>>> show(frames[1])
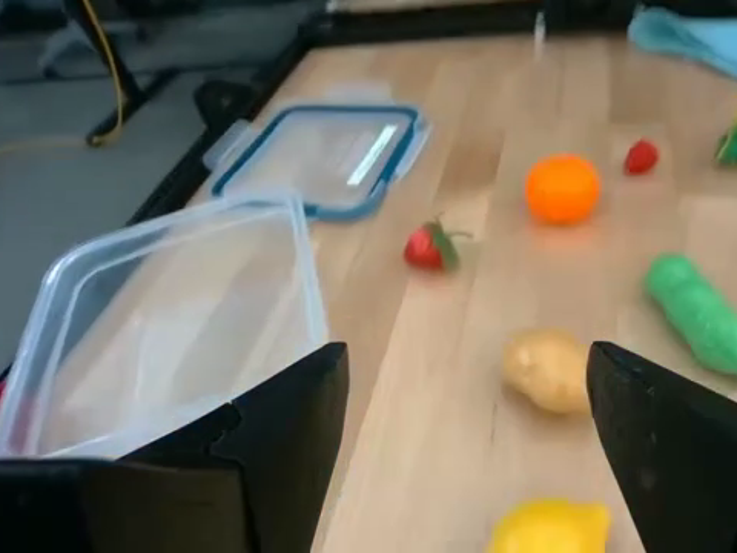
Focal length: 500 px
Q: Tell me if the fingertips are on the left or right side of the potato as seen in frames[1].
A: Left.
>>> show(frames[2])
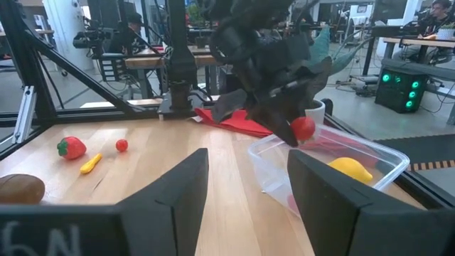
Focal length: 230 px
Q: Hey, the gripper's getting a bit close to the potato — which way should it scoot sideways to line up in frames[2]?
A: Left.
